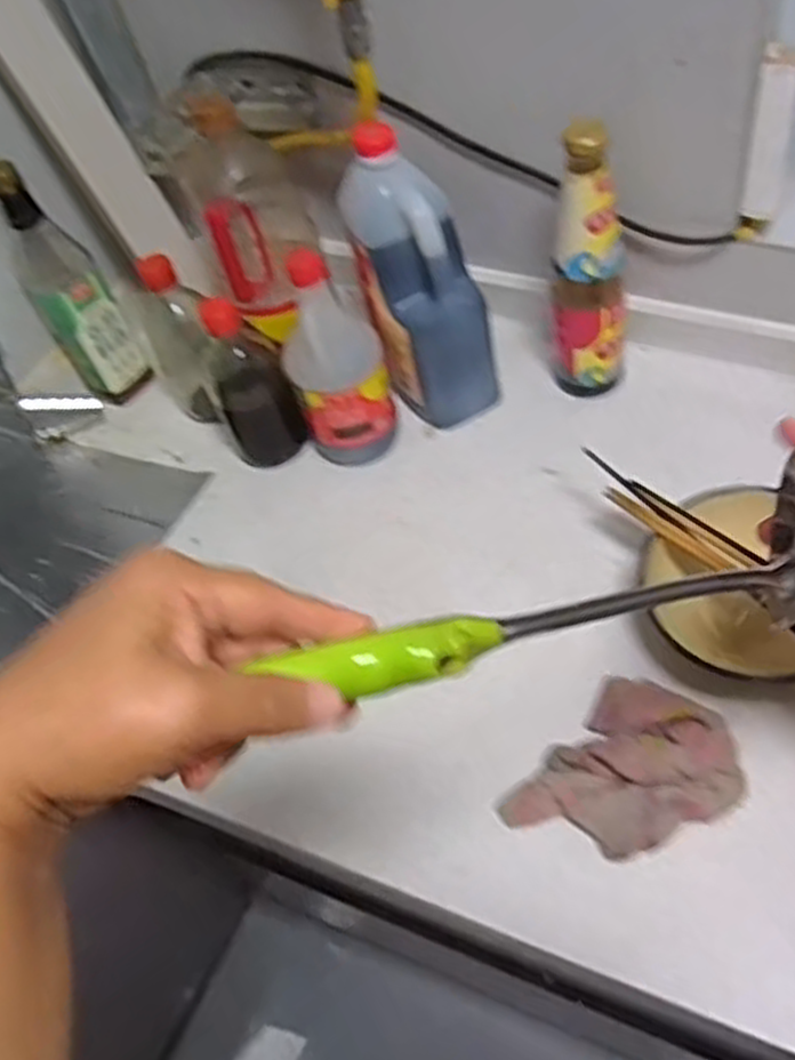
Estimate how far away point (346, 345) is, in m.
0.779
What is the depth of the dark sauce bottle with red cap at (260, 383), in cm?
83.6
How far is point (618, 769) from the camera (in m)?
0.630
